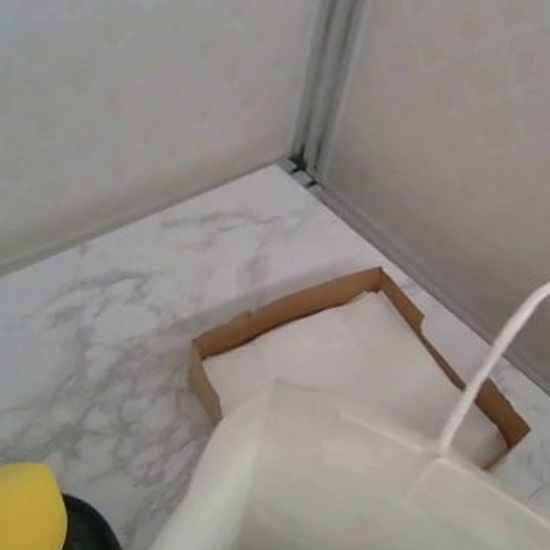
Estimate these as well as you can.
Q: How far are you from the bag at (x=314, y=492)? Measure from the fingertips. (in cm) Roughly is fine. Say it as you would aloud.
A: twenty centimetres
